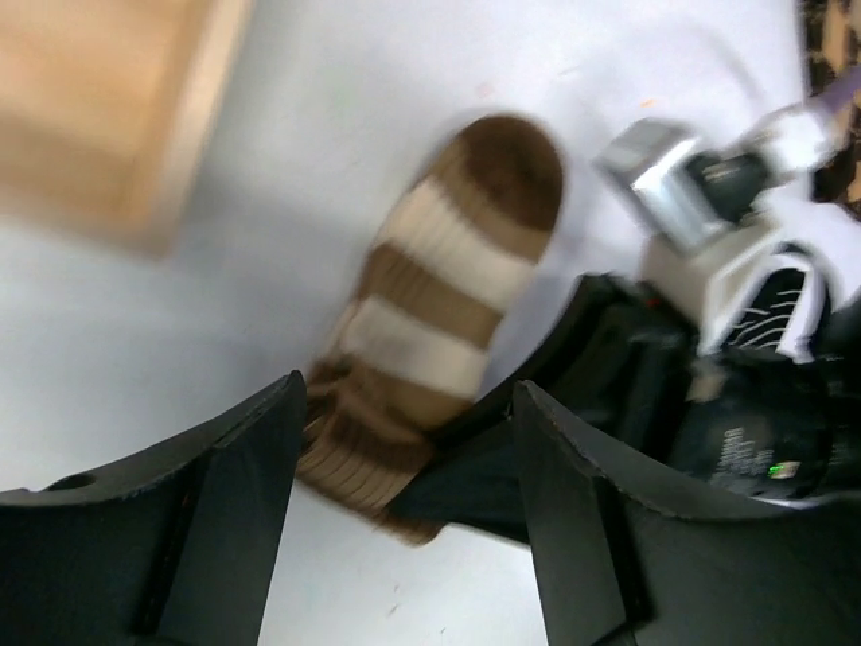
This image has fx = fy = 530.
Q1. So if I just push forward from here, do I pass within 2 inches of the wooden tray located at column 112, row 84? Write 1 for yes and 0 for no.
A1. 0

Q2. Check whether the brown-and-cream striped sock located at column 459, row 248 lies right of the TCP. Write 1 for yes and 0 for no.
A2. 1

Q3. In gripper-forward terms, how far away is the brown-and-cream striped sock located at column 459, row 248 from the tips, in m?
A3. 0.079 metres

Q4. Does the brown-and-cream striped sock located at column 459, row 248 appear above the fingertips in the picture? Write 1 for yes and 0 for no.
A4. 1

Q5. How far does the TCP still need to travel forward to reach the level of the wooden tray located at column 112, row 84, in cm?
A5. 6.0 centimetres

